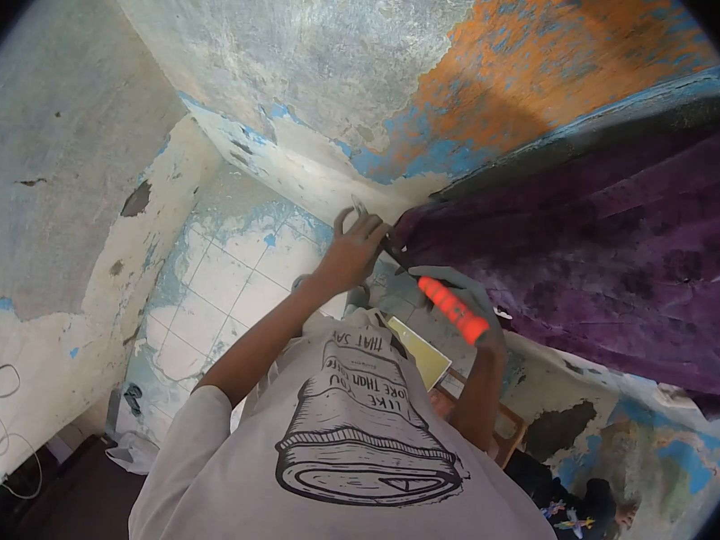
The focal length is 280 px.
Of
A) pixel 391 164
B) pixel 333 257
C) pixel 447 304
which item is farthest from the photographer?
pixel 391 164

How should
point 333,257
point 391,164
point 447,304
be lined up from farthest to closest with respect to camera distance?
point 391,164, point 333,257, point 447,304

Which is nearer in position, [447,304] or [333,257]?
[447,304]

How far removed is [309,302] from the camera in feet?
1.38

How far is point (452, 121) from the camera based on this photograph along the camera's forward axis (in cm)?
31.0

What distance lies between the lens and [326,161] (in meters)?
0.68

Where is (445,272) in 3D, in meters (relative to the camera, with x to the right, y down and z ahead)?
(0.108, 0.003, 0.338)

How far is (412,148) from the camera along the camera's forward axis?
16.57 inches

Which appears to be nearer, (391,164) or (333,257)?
(333,257)

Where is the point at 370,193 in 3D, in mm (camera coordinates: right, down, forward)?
(28, -204, 718)

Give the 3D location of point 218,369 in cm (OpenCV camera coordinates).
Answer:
(-20.6, 14.4, 34.7)

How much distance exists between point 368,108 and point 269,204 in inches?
46.07

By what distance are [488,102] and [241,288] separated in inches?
56.72

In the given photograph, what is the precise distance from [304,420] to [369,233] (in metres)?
0.29

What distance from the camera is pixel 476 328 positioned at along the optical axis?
0.28m

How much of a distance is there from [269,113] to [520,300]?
2.600 ft

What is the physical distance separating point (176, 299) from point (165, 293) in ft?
0.25

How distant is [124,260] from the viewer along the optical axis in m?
0.91

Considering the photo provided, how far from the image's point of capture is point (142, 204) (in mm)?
851

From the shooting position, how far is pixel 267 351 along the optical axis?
39.3 centimetres

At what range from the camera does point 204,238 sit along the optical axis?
1367 millimetres

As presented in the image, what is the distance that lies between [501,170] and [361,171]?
35.1 centimetres
